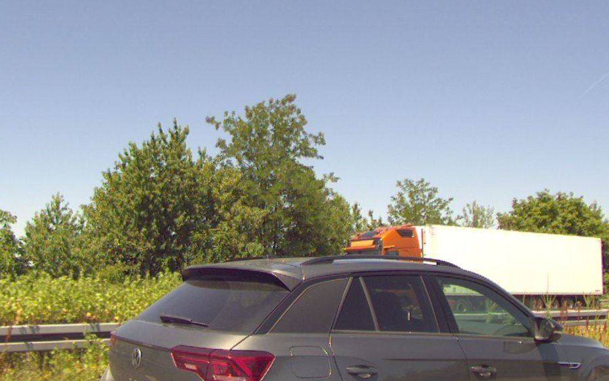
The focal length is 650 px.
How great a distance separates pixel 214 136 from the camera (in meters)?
41.1

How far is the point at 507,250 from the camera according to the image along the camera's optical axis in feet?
109

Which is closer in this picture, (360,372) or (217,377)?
(217,377)

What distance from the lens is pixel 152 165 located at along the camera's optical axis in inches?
1423

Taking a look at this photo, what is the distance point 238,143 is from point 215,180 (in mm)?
3805

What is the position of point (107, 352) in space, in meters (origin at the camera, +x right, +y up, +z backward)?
(-0.84, -0.67, -2.68)

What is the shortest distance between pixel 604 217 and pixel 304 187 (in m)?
36.4

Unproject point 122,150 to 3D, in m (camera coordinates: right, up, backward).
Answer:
(-9.94, 2.14, -35.18)

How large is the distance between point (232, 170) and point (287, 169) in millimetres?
3210

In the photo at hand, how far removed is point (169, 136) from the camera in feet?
117

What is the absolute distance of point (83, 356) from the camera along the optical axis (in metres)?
2.63

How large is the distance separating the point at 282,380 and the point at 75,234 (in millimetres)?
31215

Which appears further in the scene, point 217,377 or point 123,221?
point 123,221

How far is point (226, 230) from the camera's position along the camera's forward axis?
37.4 metres

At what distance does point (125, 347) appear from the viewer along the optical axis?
2.82 m

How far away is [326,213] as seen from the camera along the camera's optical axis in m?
41.9

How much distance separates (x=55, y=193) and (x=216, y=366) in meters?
33.4

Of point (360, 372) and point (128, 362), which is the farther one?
point (360, 372)

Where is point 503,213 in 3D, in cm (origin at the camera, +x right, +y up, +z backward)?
(1728, -210, -6126)

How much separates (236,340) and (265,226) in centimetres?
3732

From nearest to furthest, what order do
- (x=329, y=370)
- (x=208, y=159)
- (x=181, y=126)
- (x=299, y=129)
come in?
1. (x=329, y=370)
2. (x=181, y=126)
3. (x=208, y=159)
4. (x=299, y=129)

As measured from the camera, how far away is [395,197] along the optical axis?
49.2m

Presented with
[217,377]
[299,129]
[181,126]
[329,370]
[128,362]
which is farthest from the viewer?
[299,129]
